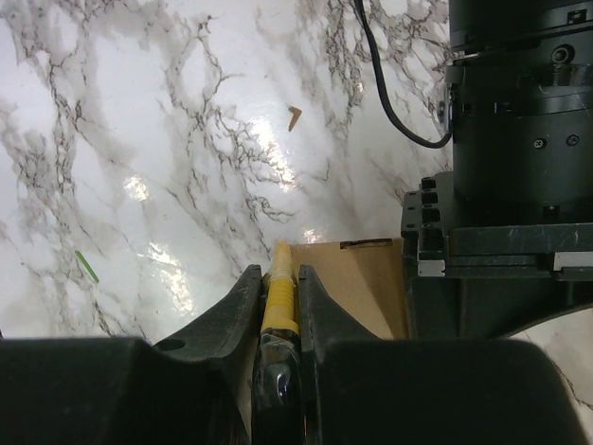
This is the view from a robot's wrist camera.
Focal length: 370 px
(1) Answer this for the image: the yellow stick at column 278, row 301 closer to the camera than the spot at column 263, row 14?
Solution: yes
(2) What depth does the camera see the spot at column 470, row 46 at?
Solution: about 12.5 centimetres
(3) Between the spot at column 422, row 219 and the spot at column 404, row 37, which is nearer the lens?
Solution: the spot at column 422, row 219
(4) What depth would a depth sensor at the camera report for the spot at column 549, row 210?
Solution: about 12.6 centimetres
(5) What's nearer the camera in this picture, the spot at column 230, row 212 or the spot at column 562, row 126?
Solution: the spot at column 562, row 126
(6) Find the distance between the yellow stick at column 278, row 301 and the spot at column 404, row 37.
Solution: about 26.2 centimetres
